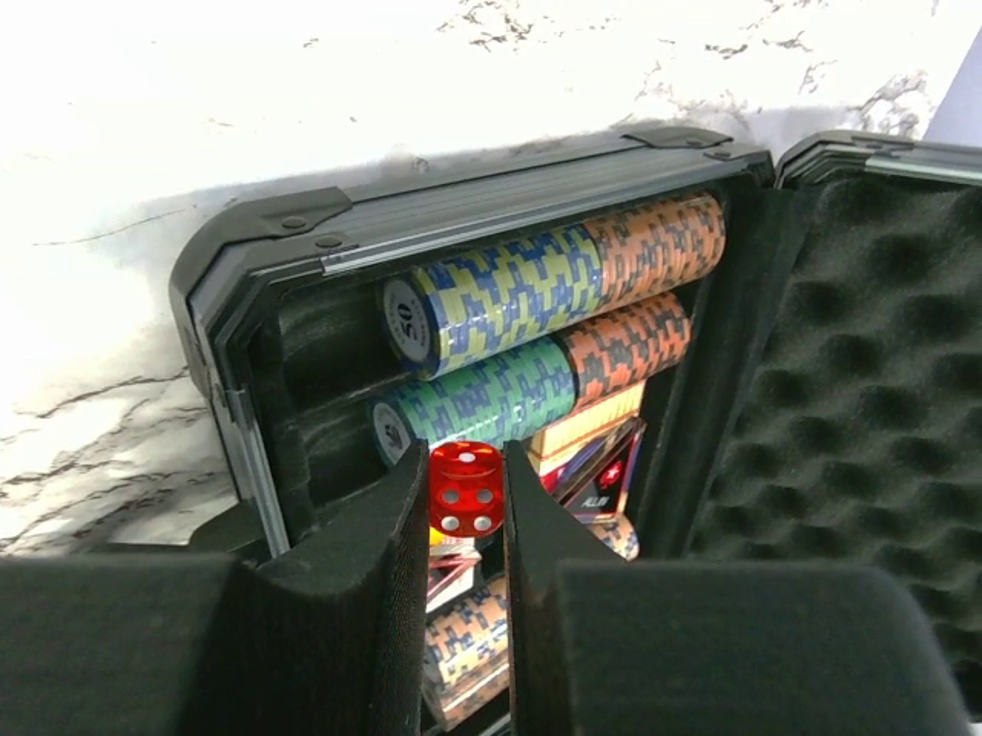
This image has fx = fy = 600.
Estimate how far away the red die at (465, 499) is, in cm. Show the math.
True span ≈ 2.3 cm
Edges: (465, 442), (465, 538)
Span in the image = 538 − 442 = 96 px
Distance = focal length × true span ÷ span in the image = 600 × 2.3 ÷ 96 = 14.4 cm
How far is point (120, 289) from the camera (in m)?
0.158
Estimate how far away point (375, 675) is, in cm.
6.1
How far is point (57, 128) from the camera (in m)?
0.133
